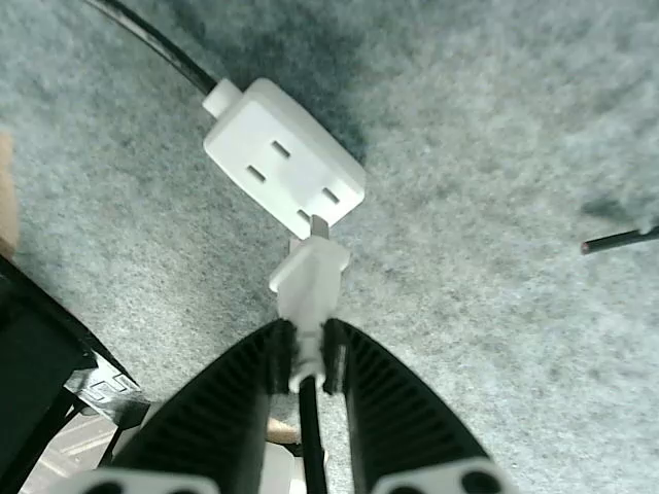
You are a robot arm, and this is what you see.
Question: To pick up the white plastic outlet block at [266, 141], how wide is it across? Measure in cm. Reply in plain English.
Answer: A gripper closing on the white plastic outlet block at [266, 141] needs an opening of about 3.2 centimetres.

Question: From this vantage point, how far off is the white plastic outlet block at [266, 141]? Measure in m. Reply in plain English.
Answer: The depth of the white plastic outlet block at [266, 141] is 0.143 metres.

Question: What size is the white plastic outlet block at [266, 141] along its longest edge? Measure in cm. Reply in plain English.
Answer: The physical length of the white plastic outlet block at [266, 141] comes to roughly 5.6 centimetres.

